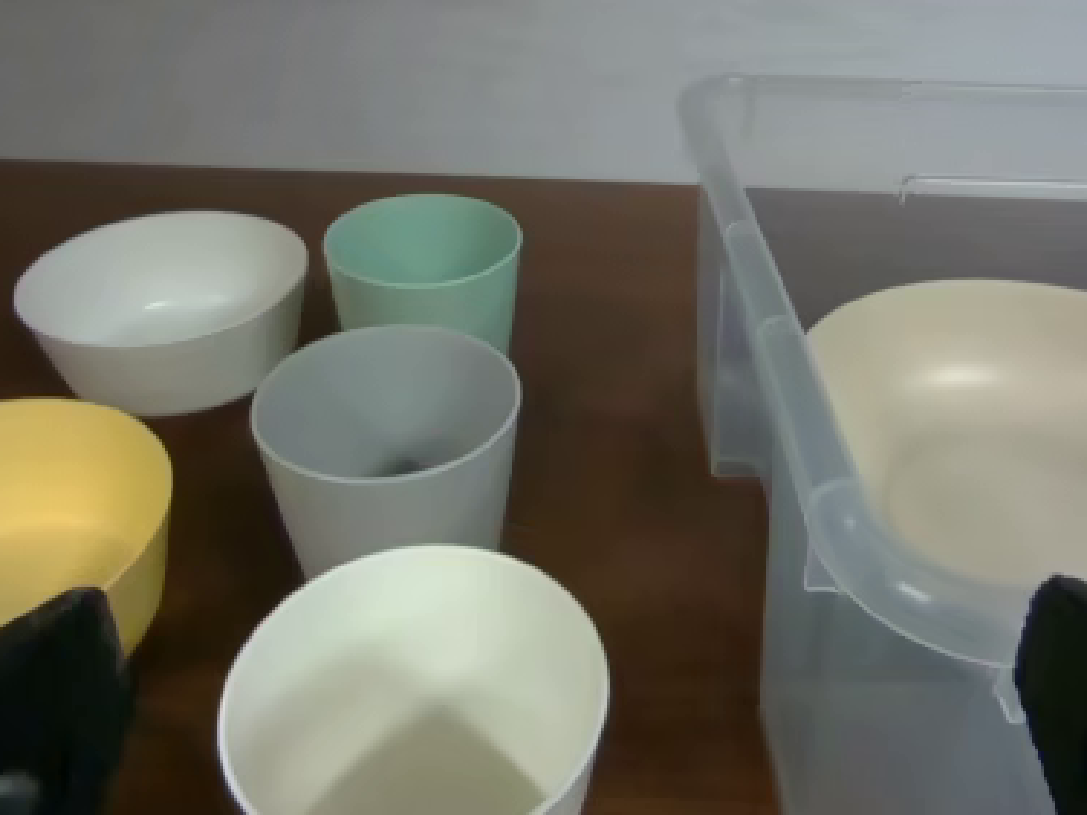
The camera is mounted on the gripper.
Suppose a fan blew on the white bowl located at column 160, row 299 from the side that faces away from the centre of the picture. Which way would it get pushed, left or right?
A. right
B. left
Answer: A.
For someone behind the camera facing the same way, is the white bowl located at column 160, row 299 on their left-hand side?
A. yes
B. no
Answer: A.
